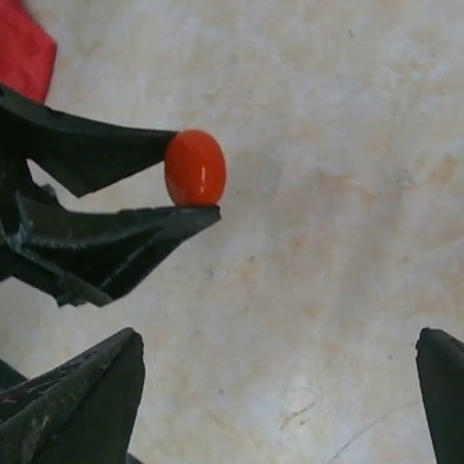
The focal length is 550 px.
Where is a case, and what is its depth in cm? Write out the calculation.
Location: (194, 166)
Edges: (195, 130), (195, 205)
Size in the image = 205 − 130 = 75 px
True size ≈ 4.3 cm
Distance = focal length × true size ÷ size in the image = 550 × 4.3 ÷ 75 = 31.5 cm
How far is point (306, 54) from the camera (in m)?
0.400
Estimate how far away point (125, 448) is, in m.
0.129
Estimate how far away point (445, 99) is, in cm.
33.6
